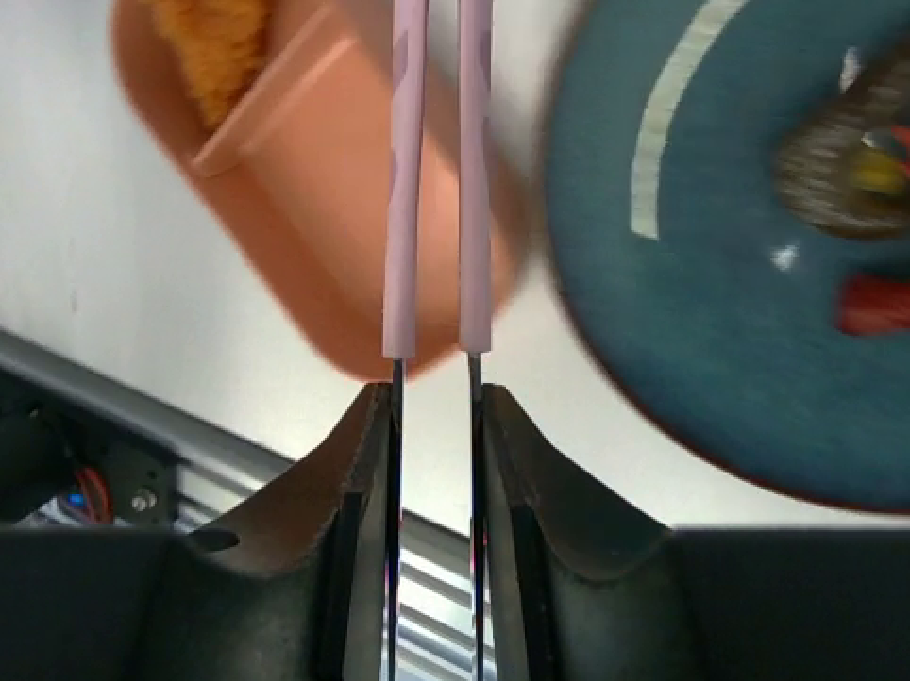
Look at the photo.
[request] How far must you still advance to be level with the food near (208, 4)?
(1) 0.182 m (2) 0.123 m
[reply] 1
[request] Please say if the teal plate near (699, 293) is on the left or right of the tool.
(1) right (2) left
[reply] 1
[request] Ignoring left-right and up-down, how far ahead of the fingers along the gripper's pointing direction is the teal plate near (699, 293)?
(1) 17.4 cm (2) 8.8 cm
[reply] 2
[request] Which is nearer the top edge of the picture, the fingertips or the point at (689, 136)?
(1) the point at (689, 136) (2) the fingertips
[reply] 1
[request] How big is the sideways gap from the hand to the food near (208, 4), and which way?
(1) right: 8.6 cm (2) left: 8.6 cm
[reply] 2
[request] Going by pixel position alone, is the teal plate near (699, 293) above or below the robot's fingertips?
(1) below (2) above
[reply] 2
